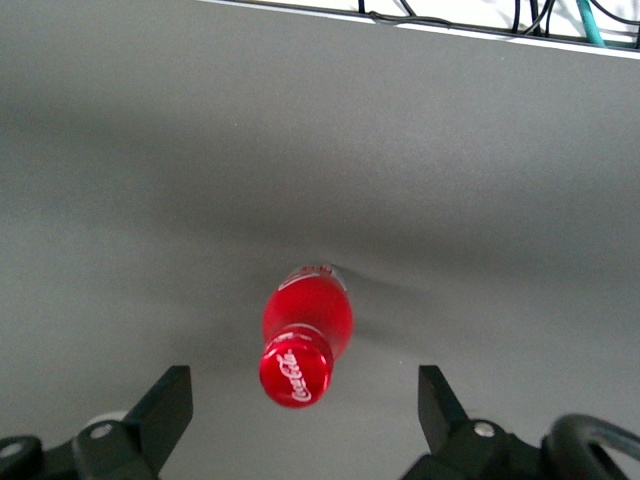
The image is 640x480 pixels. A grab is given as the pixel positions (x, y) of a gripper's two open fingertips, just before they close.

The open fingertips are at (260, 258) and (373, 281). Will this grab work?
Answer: No

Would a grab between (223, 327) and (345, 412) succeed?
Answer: Yes

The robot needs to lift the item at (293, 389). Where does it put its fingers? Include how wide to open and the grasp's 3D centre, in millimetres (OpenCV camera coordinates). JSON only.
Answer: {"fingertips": [[244, 334], [356, 358]], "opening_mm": 50, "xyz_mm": [-11, 47, 169]}

